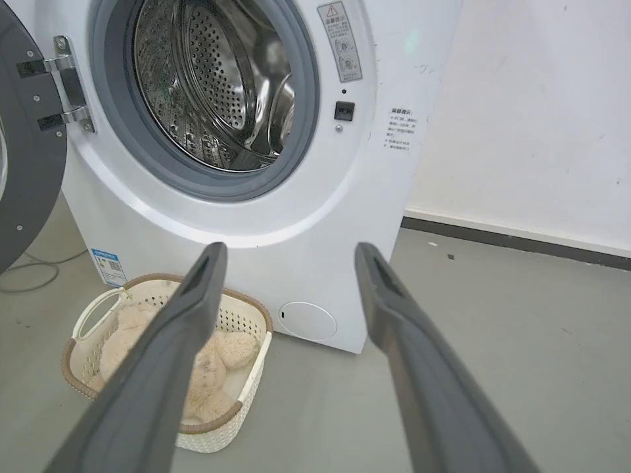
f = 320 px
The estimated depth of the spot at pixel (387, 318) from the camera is 3.2in.
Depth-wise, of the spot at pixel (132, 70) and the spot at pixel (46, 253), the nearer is the spot at pixel (132, 70).
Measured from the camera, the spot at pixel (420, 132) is 14.7in away.
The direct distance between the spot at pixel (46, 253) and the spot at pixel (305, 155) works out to 33.6in.
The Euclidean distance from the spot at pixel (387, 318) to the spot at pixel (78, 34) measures 22.1in.
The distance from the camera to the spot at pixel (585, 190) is 34.1in.
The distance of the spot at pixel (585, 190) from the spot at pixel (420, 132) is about 29.8in.
